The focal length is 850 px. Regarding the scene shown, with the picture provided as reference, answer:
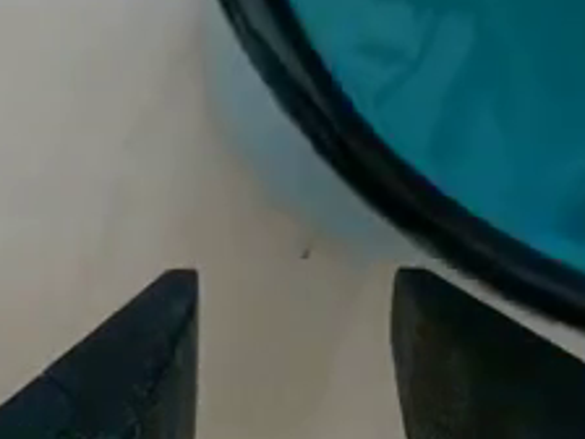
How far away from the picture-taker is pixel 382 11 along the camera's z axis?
0.558 feet

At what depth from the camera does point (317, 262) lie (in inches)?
6.80

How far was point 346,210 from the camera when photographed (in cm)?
17.4

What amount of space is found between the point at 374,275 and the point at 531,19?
6.1 cm

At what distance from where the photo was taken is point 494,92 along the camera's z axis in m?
0.174

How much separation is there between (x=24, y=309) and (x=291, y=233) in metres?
0.055

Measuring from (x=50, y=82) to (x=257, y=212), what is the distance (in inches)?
1.94

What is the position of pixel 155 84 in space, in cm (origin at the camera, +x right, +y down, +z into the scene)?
(-2.8, -2.7, 16.9)

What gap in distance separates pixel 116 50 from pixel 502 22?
78 mm

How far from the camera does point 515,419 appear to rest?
7.4cm

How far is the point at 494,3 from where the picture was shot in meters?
0.172

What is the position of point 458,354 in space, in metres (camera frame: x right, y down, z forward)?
(0.016, 0.013, 0.085)

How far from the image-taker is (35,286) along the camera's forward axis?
163 mm

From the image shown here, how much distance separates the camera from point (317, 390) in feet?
0.563

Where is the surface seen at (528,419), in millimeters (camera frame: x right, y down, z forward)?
(19, 16, 72)

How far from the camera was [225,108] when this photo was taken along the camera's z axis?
0.561 feet

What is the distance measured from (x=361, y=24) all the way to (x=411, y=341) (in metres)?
0.089
